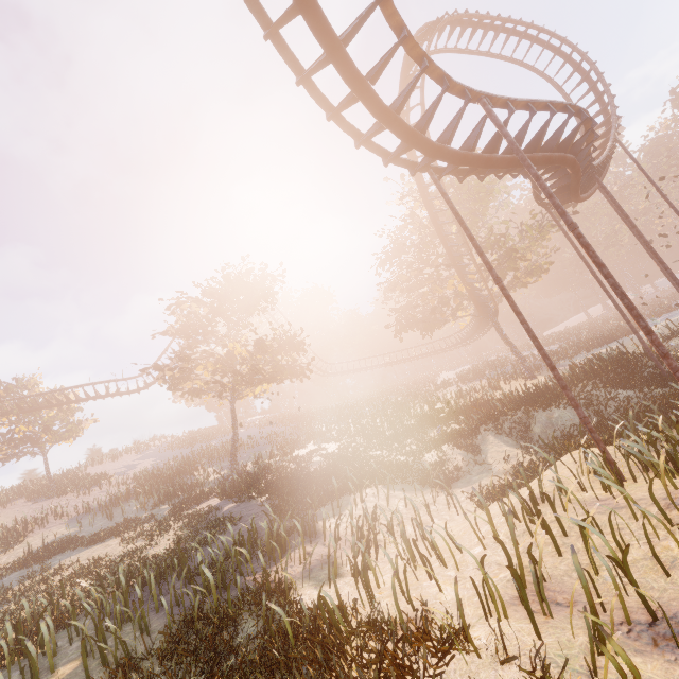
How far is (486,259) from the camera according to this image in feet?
30.3

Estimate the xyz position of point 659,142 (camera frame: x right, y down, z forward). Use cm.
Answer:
(6301, -3877, 6688)

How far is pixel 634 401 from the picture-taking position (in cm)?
1392

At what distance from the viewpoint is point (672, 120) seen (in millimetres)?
61812

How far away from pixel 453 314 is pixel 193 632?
2683cm

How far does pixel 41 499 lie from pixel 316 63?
143 ft

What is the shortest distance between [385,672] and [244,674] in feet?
9.97

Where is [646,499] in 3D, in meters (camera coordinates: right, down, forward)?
(5.57, 2.89, 6.15)

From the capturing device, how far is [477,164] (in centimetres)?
909

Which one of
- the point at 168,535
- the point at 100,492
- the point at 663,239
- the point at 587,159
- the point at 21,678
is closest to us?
the point at 21,678

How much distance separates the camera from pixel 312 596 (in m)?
7.84

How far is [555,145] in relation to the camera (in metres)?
10.4

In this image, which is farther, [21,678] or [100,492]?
[100,492]

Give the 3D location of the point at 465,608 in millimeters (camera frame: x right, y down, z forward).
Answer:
(1927, 4122, 5203)

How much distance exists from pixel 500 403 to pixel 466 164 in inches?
628

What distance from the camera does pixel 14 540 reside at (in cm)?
2220

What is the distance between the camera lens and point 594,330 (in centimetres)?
4744

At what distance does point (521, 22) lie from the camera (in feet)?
70.1

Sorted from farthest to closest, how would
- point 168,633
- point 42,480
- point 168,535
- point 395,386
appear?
point 395,386 → point 42,480 → point 168,535 → point 168,633

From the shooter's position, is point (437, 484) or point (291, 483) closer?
point (437, 484)

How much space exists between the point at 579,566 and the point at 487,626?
1.60 metres

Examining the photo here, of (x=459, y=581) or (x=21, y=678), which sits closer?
(x=459, y=581)

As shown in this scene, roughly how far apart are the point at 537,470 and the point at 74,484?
139ft
